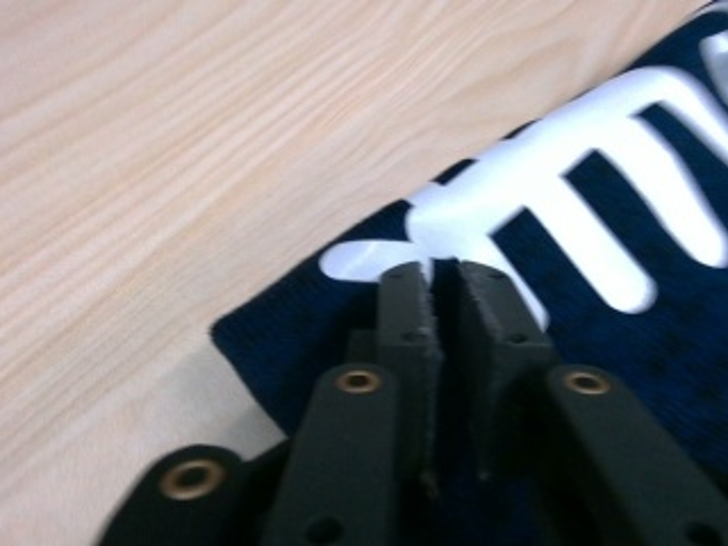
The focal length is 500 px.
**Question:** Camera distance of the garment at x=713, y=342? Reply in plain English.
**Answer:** The range from the camera to the garment at x=713, y=342 is 5.4 in.

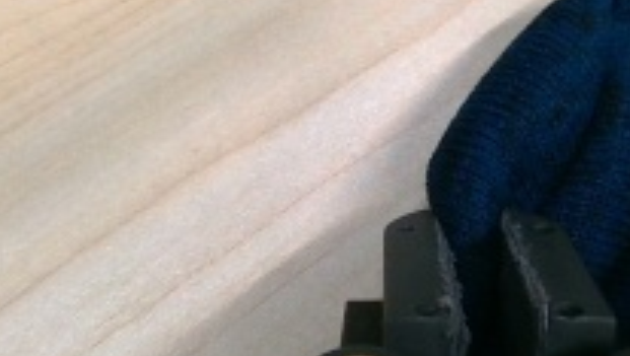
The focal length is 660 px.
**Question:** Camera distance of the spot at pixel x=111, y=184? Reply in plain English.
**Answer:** The range from the camera to the spot at pixel x=111, y=184 is 4.8 in.

